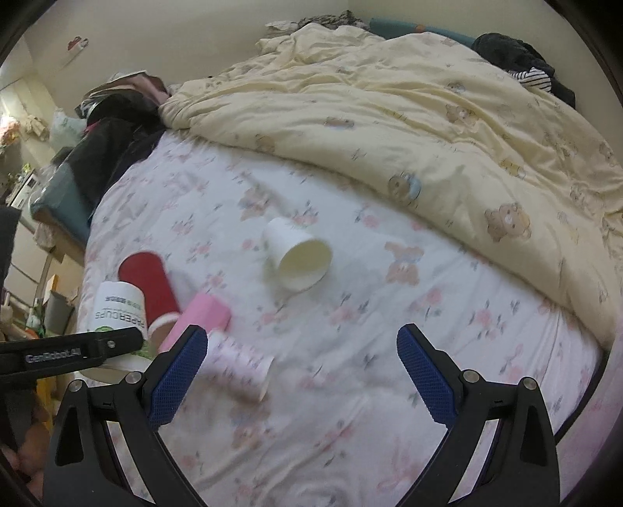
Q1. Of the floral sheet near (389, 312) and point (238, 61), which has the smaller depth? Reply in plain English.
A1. It's the floral sheet near (389, 312).

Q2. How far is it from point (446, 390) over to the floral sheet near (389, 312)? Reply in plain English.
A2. Roughly 20.0cm.

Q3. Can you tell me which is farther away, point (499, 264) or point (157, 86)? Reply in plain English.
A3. Point (157, 86) is the more distant one.

